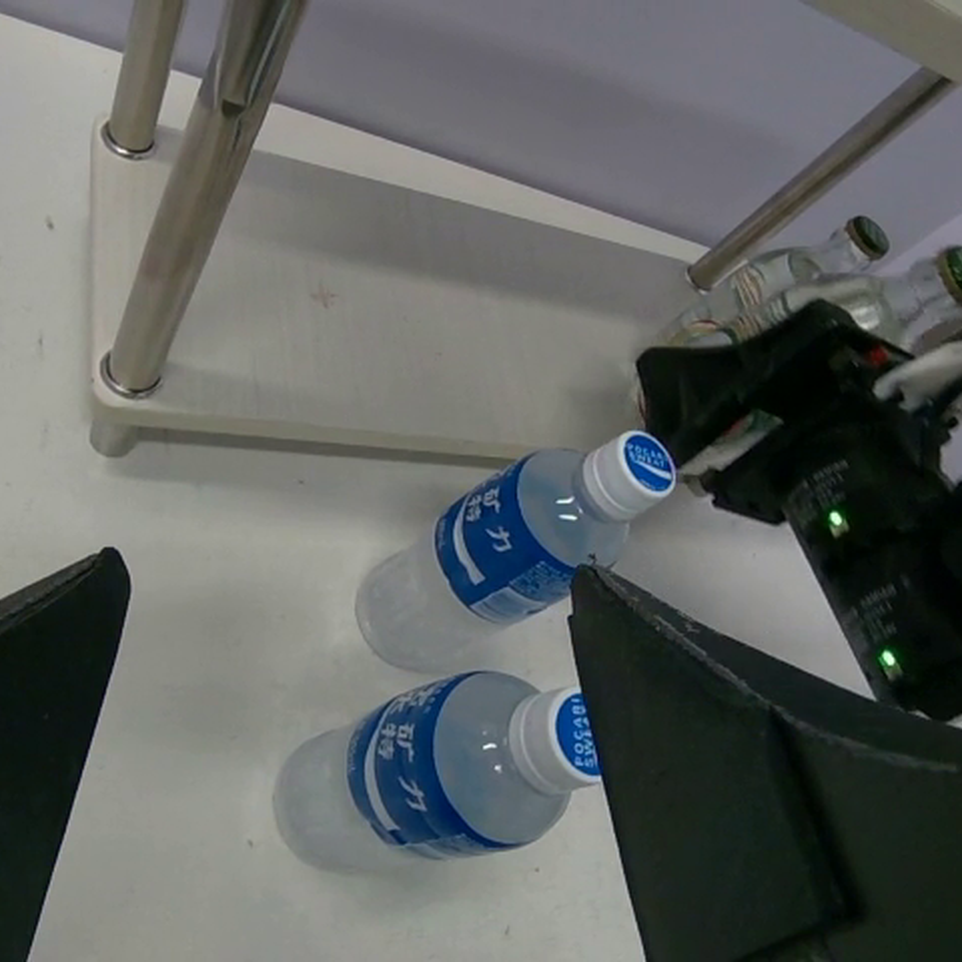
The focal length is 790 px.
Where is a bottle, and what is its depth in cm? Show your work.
Pixel: (469, 762)
Edges: (420, 687), (448, 857)
Size in the image = √((448 - 420)² + (857 - 687)²) = 172 px
Real size ≈ 6.0 cm
Distance from the camera = focal length · real size / size in the image = 790 · 6.0 / 172 = 27.6 cm
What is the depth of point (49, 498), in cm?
40.5
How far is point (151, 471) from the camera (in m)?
0.436
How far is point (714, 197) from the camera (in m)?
0.776
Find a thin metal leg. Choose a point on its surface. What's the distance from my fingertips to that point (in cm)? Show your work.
Where the fingertips would meet: pixel (344, 579), depth ≈ 14.9 cm
Thin metal leg: pixel (255, 35), depth ≈ 22.6 cm
Ahead = object depth - fingertip depth = 22.6 - 14.9 = 7.7 cm
Right of the fingertips ≈ -2.9 cm
Down from the fingertips ≈ -14.9 cm
Straight-line distance = √(ahead² + right² + down²) = √(7.7² + (-2.9)² + (-14.9)²) = 17.0 cm
